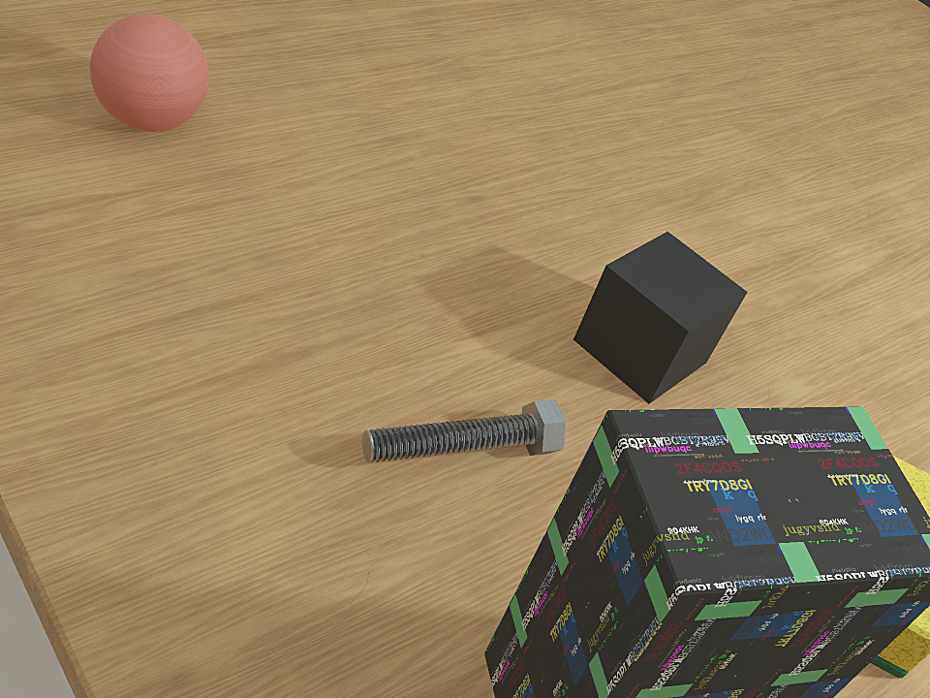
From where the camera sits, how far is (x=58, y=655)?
42.0 cm

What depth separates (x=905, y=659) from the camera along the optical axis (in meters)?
0.471

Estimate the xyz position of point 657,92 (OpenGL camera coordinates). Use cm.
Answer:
(14.9, 19.8, -80.9)

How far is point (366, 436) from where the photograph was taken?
19.07 inches

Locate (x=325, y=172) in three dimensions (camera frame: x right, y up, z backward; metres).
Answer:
(-0.086, 0.108, -0.642)

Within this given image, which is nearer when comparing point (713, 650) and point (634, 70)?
point (713, 650)

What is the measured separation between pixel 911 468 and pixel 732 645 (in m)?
0.255

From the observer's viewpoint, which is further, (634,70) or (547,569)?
(634,70)

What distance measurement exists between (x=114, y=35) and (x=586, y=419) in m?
0.336

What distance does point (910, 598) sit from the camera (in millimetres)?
322

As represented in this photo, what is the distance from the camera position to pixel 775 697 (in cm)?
36.1

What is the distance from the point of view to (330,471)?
0.486m

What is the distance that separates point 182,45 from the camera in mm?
592

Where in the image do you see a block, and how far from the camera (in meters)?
[658,315], 0.538 meters

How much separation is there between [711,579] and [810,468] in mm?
63

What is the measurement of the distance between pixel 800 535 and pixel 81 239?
403 mm

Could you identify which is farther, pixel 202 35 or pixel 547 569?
pixel 202 35

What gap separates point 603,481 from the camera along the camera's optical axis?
13.08 inches
